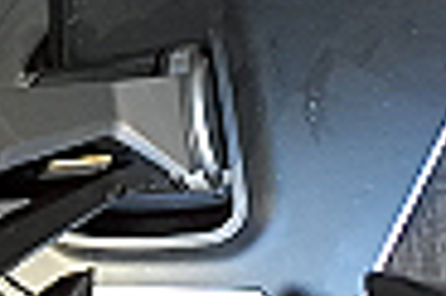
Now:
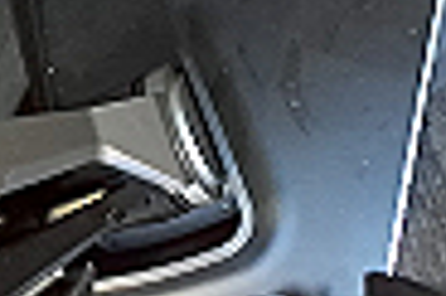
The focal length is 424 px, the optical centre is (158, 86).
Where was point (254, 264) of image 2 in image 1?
[237, 255]
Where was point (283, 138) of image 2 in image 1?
[294, 142]
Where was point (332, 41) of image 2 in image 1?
[368, 56]
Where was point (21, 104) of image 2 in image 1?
[38, 47]
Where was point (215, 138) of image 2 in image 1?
[226, 127]
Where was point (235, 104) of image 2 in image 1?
[254, 97]
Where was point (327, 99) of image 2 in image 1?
[348, 114]
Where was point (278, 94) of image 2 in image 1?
[300, 98]
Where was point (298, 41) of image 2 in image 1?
[333, 48]
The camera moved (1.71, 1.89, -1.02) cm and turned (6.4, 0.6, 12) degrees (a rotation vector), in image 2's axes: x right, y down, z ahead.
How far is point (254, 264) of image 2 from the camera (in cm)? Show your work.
Same point in image 1: (237, 255)
Lens distortion: small
Without the rotation = (237, 255) rotated by (-6.4, -0.6, -12) degrees = (276, 291)
Shift in y = 291 − 264 = 27 px
Pixels from centre = 291 − 86 = 205 px
Depth = (focal length × move down − pixels from centre × move ahead) ÷ shift = (424 × 1.89 − 205 × (-1.02)) ÷ 27 = (801.36 − (-209.1)) ÷ 27 = 1010.46 ÷ 27 = 37.4 cm
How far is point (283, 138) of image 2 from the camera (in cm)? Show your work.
Same point in image 1: (294, 142)
Lens distortion: small
Without the rotation = (294, 142) rotated by (-6.4, -0.6, -12) degrees = (305, 161)
Shift in y = 161 − 138 = 23 px
Pixels from centre = 161 − 86 = 75 px
Depth = (focal length × move down − pixels from centre × move ahead) ÷ shift = (424 × 1.89 − 75 × (-1.02)) ÷ 23 = (801.36 − (-76.5)) ÷ 23 = 877.86 ÷ 23 = 38.2 cm
